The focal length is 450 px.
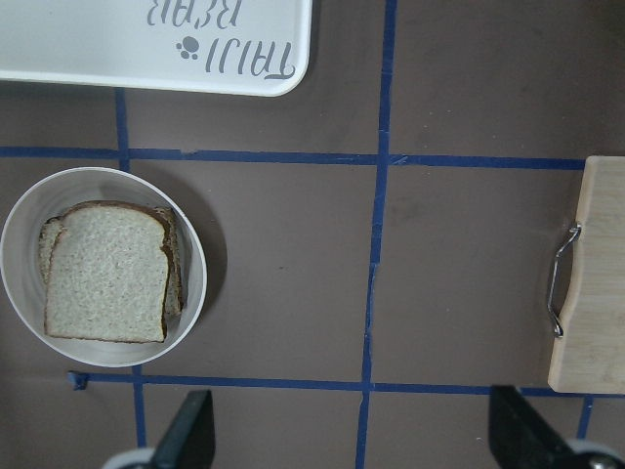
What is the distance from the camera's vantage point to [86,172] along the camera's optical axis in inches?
16.08

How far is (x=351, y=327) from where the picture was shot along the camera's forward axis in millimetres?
464

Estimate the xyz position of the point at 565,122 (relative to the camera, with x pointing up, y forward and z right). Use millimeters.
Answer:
(102, 412, 229)

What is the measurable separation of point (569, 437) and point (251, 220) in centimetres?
41.1

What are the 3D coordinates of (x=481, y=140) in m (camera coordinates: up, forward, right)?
(0.087, 0.418, 0.154)

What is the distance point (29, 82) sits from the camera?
0.417 metres

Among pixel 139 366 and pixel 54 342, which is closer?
pixel 54 342

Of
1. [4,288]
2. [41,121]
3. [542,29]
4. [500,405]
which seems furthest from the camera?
[4,288]

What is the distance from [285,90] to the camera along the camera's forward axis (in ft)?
1.317

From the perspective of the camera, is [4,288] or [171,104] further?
[4,288]

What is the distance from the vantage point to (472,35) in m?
0.397

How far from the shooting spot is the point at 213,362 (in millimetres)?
479

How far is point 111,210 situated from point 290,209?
0.160m

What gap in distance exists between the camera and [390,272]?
1.474ft

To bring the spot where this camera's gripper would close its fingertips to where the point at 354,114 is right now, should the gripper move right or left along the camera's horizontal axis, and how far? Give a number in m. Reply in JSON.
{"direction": "right", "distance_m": 0.024}

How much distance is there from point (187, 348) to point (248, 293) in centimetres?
9.0

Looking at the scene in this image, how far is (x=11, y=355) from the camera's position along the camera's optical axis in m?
0.484

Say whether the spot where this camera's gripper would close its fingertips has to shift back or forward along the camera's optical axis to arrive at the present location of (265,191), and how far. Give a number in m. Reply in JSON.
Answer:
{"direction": "forward", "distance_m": 0.275}

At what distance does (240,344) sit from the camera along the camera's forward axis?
47.3 centimetres

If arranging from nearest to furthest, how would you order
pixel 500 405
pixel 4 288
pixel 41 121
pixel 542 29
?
pixel 500 405 < pixel 542 29 < pixel 41 121 < pixel 4 288

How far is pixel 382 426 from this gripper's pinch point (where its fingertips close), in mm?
367

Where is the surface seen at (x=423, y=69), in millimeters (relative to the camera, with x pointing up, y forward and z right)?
(147, 405, 97)

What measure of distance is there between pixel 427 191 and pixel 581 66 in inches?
6.74

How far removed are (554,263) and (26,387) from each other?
567 mm

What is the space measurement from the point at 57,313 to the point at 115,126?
18.1cm

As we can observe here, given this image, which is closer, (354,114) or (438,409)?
(354,114)

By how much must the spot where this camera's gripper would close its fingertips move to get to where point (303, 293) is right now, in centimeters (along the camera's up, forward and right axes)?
(-0.2, 29.7, -2.3)
